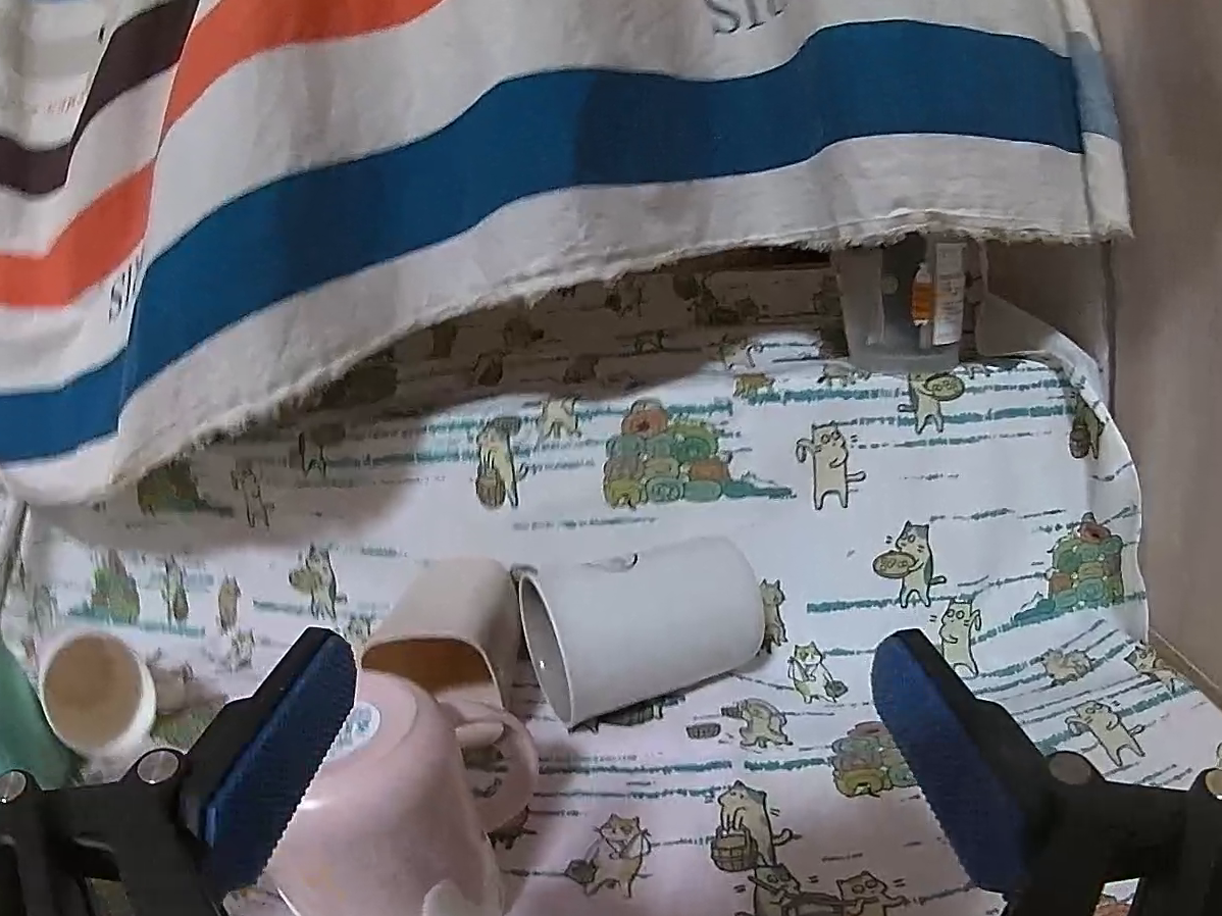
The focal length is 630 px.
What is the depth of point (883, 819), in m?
0.210
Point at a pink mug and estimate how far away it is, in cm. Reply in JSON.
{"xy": [386, 866], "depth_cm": 14.2}
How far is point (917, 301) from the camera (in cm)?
32.2
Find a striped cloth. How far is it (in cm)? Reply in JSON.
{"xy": [277, 69], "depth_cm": 25.5}
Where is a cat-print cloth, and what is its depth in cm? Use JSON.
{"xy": [736, 884], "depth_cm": 19.0}
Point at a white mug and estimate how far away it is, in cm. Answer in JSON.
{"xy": [623, 630], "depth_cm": 28.4}
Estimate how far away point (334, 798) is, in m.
0.138
